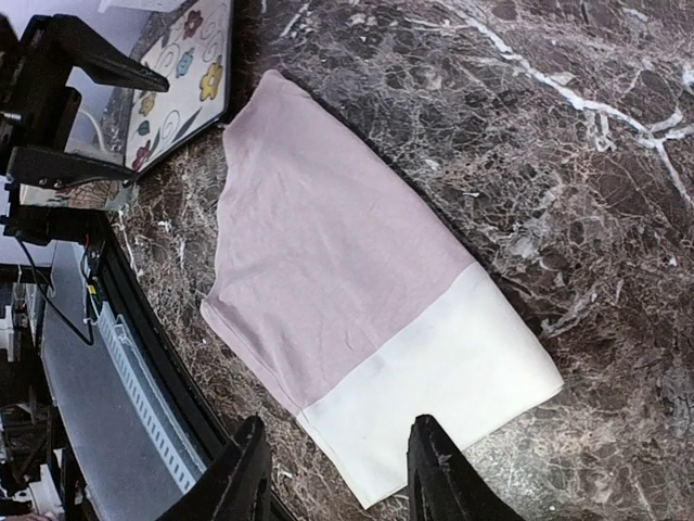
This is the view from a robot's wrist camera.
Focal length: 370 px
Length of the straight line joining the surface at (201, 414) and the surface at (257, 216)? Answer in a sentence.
The surface at (201, 414) and the surface at (257, 216) are 18.6 cm apart.
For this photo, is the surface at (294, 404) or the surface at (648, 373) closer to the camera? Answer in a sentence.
Looking at the surface at (294, 404) and the surface at (648, 373), what sits nearer the lens is the surface at (648, 373).
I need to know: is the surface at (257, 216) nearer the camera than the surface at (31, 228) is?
yes
